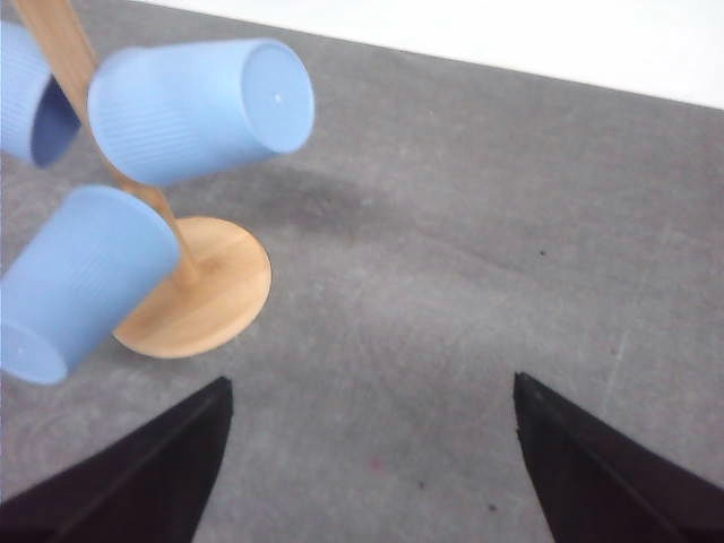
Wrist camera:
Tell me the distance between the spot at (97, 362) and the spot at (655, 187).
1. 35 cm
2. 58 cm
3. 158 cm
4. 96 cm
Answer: 2. 58 cm
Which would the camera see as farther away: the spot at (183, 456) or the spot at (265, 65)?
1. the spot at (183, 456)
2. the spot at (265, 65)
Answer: 2. the spot at (265, 65)
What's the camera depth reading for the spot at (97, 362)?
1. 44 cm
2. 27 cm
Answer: 1. 44 cm
